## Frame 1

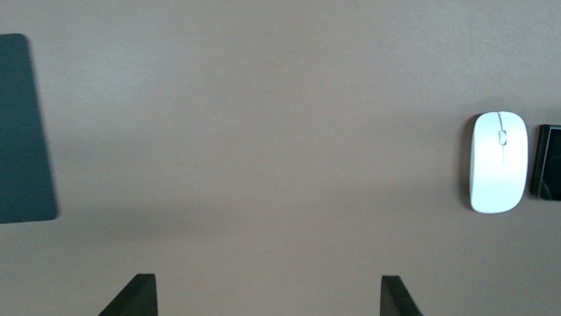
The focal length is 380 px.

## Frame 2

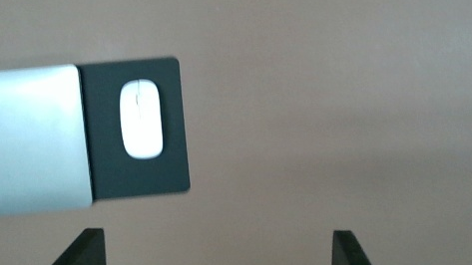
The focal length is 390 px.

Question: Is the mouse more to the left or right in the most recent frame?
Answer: left

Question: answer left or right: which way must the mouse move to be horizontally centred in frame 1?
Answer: left

